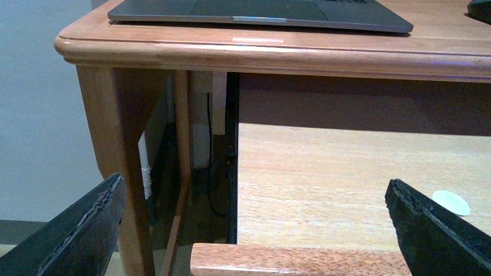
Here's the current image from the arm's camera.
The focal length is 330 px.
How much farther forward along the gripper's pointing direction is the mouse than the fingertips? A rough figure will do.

331 mm.

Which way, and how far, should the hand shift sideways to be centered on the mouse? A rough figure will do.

Right: 297 mm.

